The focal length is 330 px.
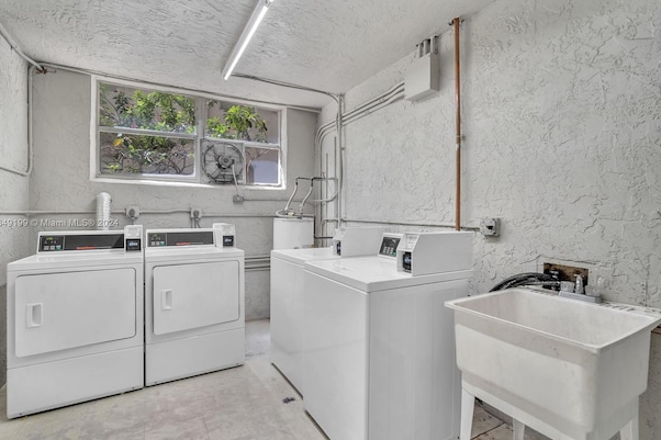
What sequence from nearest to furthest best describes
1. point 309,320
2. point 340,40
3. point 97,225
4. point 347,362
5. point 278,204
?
point 347,362 < point 309,320 < point 340,40 < point 97,225 < point 278,204

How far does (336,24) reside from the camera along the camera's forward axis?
242 centimetres

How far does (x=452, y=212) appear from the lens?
7.98 feet

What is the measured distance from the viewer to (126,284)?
2.41m

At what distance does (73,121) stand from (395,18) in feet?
10.3

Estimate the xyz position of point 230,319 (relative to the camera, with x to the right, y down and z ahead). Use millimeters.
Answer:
(-855, 853, 2784)

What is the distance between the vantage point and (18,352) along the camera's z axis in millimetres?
2059

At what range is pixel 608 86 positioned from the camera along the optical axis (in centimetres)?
163

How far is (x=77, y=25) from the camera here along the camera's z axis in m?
2.44

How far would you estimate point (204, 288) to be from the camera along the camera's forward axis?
2.67 m

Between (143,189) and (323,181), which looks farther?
(323,181)

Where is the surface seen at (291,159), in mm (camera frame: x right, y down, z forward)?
(-511, -789, 4317)

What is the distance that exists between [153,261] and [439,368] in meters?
2.15

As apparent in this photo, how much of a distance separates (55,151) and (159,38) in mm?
1588

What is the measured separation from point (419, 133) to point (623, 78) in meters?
1.33

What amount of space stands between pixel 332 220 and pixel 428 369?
2.49 meters

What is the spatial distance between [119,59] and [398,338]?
3.32 m

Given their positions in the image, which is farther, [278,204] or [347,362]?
[278,204]

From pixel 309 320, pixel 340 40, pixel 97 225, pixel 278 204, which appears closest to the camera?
pixel 309 320

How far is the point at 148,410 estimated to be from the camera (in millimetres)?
2193

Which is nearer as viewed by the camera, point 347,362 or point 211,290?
point 347,362

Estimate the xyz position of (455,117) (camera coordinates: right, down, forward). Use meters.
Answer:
(0.91, -0.74, 2.41)

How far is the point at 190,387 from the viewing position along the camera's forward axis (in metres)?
2.49
